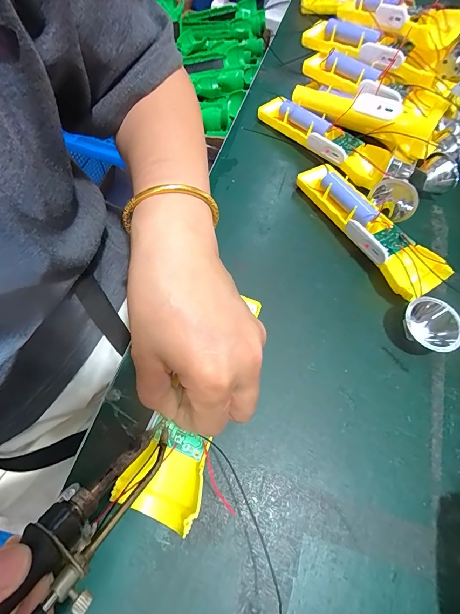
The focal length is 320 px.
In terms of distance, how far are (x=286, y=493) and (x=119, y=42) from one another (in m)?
0.324

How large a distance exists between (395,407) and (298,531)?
0.116 m

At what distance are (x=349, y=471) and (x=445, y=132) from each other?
36.5 cm

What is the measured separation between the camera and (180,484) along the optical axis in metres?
0.221

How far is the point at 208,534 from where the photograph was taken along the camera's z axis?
0.714 ft

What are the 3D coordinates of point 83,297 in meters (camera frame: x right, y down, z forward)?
(-0.141, -0.010, 0.295)

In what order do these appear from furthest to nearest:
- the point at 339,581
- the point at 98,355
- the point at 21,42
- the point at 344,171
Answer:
the point at 344,171 → the point at 98,355 → the point at 339,581 → the point at 21,42

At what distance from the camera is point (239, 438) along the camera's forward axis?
24.1cm

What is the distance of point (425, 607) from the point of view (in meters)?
0.217

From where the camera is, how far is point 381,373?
27.5 cm

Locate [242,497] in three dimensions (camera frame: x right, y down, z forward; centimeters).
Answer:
(0.8, 12.8, 22.8)

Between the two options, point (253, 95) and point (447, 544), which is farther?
point (253, 95)

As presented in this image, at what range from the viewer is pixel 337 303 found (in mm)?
295

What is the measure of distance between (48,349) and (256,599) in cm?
23.4

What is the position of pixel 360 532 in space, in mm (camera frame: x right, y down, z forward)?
(84, 147, 228)

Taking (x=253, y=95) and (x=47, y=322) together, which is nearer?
(x=47, y=322)

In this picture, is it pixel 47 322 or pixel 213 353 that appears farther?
pixel 47 322

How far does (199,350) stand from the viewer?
0.510 ft

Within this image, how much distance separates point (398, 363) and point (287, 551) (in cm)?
16.2

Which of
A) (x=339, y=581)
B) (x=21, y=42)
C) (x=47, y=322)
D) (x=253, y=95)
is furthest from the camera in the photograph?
(x=253, y=95)

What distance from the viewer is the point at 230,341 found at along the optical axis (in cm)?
16.3

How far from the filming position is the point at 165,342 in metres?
0.160

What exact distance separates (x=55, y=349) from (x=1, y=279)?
0.095 metres
